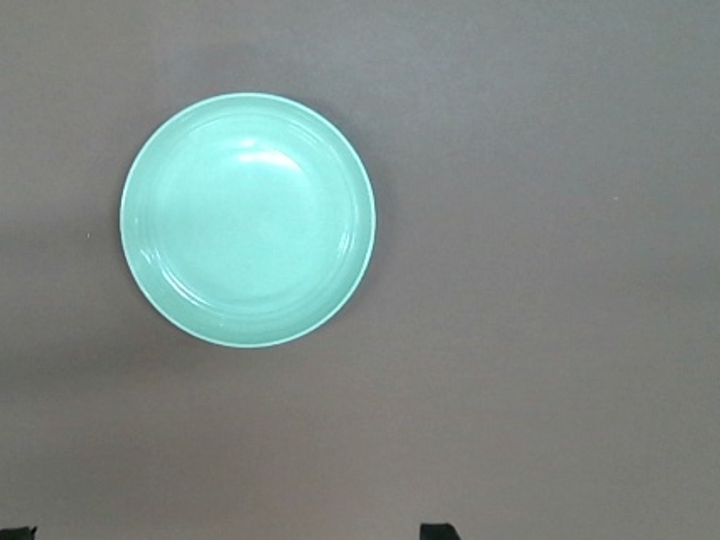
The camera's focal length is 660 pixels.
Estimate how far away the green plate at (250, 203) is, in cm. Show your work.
Real size ≈ 19.8 cm
Edges: (191, 106), (304, 332)
Apparent size = √((304 − 191)² + (332 − 106)²) = 253 px
Distance = focal length × real size ÷ apparent size = 660 × 19.8 ÷ 253 = 51.7 cm
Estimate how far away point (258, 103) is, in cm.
49.6
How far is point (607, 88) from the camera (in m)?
0.511
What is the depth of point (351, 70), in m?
0.506
